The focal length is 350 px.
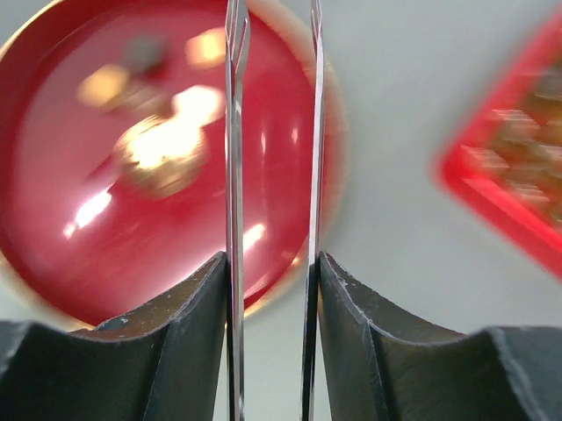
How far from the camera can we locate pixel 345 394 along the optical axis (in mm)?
85

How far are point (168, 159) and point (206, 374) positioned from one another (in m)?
0.228

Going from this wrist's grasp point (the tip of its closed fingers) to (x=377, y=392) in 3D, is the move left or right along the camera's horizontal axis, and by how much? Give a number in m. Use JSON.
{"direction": "right", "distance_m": 0.021}

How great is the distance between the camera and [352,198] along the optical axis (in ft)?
0.956

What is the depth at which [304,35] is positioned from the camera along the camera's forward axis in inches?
11.79

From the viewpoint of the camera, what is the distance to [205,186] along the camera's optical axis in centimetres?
29.0

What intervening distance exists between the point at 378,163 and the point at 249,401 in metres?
0.226

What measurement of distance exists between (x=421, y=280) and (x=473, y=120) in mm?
141

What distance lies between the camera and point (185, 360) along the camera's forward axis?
0.074 metres

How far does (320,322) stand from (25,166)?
0.981 ft

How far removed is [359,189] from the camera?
29.2cm

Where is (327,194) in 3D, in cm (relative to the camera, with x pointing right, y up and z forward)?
(3.8, 1.5, 27.9)

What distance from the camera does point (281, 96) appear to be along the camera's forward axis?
29.5 cm

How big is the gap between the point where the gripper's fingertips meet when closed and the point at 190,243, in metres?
0.156

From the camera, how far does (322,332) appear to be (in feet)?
0.403

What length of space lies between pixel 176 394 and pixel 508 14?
38.3cm

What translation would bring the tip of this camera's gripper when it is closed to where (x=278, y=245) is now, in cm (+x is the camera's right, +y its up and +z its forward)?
(0.2, -0.6, 13.6)

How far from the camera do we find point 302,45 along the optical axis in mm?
297

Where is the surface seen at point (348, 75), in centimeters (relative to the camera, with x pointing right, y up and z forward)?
(5.9, 12.0, 29.9)

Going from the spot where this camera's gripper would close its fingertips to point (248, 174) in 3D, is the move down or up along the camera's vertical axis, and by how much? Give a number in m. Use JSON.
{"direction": "up", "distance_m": 0.053}

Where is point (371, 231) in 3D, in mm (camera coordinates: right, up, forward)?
(76, -15, 289)

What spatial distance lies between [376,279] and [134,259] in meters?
0.202
